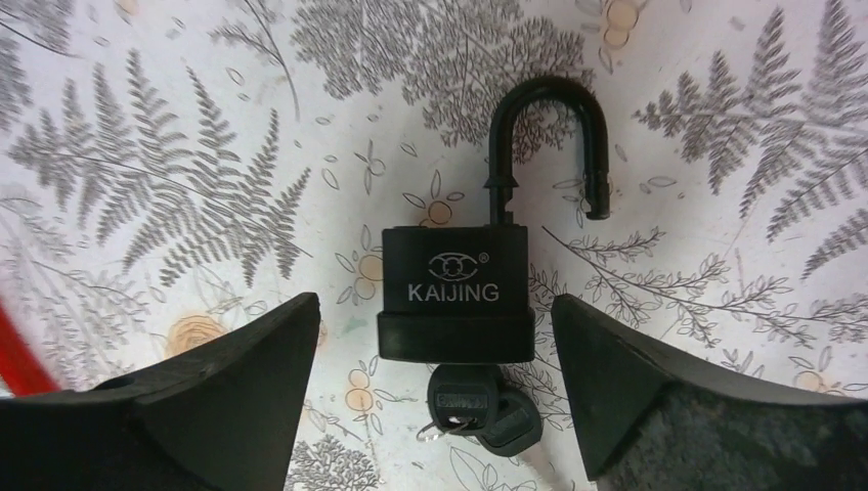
Query: What's the left-right separation from the fingertips to the black key at [514, 434]? Round it. Tell me briefly.
Result: About 3 centimetres right, I think.
Query: What's the left-right separation from the fingertips to the shackle at [550, 87]? Round it. Tell me briefly.
Result: About 4 centimetres right, I think.
Query: How far forward until the jaws are level with the shackle at [550, 87]? Round it. Tell me briefly.
Result: Close to 6 centimetres.
